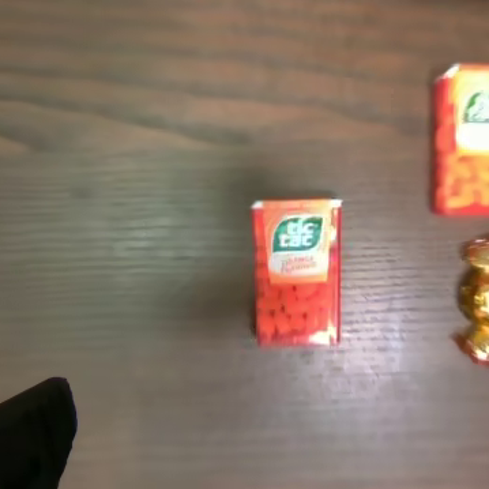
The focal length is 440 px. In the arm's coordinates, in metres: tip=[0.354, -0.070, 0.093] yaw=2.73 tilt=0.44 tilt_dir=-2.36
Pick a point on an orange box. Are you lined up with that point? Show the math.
Orange box: at (297, 273)
Where the gripper would land: (254, 316)
Offset right in the picture ≈ 0.018 m
Offset up in the picture ≈ 0.019 m
Picture right, in the arm's axes = (cos(yaw), sin(yaw)) = (cos(2.73), sin(2.73)) = (-0.916, 0.400)
Picture up, in the arm's axes = (-sin(yaw), cos(yaw)) = (-0.400, -0.916)
Move = offset right × picture right + offset up × picture up = 0.018 × (-0.916, 0.400) + 0.019 × (-0.400, -0.916) = (-0.024, -0.010) m
Target = tip + move = (0.354, -0.070) + (-0.024, -0.010) = (0.330, -0.080) m
Length of the move = √((-0.024)² + (-0.010)²) = 0.026 m
Lined up (within 0.02 m)? 0.026 ≥ 0.02, so no
